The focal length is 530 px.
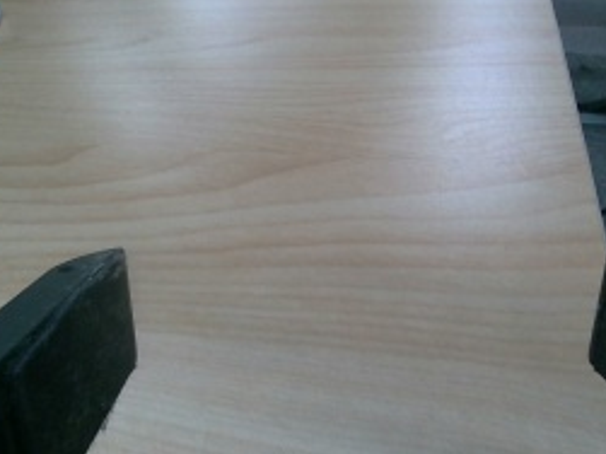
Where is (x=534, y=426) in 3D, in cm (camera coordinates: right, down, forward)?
(5.8, 5.0, 12.6)

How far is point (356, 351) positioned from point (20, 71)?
0.801 ft

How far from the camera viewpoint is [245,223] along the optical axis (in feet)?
0.614

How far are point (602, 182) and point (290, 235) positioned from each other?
1131 mm

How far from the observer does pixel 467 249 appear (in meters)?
0.167

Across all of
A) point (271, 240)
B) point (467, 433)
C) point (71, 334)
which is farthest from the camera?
point (271, 240)

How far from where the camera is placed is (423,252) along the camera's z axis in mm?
169

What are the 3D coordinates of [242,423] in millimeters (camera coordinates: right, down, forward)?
(-16, 52, 136)

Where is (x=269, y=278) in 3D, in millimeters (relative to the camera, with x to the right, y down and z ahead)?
(-11, 17, 168)

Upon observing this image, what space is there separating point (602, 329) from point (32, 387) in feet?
0.289

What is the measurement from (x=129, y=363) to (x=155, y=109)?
172 mm

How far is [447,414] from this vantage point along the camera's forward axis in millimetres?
131

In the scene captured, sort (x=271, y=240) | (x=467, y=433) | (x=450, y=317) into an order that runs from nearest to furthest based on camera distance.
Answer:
1. (x=467, y=433)
2. (x=450, y=317)
3. (x=271, y=240)

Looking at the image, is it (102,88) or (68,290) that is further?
(102,88)

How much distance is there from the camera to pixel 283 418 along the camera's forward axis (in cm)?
13.6

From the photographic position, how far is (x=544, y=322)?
0.146m

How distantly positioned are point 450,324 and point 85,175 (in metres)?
0.155

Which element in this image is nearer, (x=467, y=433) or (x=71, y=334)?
(x=71, y=334)

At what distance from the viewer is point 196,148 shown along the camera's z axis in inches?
8.66

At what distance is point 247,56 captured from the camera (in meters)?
0.270

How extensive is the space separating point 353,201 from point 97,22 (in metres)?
0.220

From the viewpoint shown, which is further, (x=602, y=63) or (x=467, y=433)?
(x=602, y=63)

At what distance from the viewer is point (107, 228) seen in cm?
19.3
